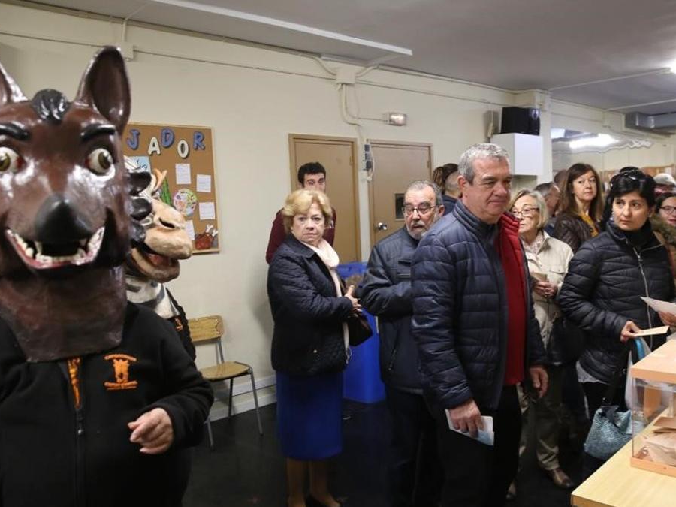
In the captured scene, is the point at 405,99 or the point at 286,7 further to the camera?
the point at 405,99

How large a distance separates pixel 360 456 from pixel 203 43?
2.83 metres

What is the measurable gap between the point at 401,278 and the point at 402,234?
206 millimetres

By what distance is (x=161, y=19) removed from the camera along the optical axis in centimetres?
371

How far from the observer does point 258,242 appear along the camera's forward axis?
437 cm

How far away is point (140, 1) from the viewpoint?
11.0ft

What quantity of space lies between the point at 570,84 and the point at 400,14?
346 centimetres

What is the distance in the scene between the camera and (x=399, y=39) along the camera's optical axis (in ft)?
15.0

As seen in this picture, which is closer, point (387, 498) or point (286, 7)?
point (387, 498)

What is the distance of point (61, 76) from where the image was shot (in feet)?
11.1

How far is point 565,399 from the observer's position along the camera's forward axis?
329 cm

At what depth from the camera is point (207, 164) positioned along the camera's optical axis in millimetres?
4059

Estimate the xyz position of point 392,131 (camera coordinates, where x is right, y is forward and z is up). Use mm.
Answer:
(491, 5414, 1103)

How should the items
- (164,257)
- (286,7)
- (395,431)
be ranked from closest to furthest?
(164,257) → (395,431) → (286,7)

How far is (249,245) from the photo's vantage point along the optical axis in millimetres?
4322

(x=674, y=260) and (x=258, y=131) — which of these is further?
(x=258, y=131)

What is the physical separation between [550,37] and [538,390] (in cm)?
350

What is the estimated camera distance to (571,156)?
841 centimetres

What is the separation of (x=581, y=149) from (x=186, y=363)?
28.2 ft

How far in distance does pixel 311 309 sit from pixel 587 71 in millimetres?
4877

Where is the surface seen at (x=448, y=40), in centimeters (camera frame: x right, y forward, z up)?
(85, 465, 165)

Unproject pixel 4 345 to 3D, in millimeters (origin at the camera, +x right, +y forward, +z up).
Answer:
(-581, 1052, -161)

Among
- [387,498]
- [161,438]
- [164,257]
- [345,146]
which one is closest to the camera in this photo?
[161,438]
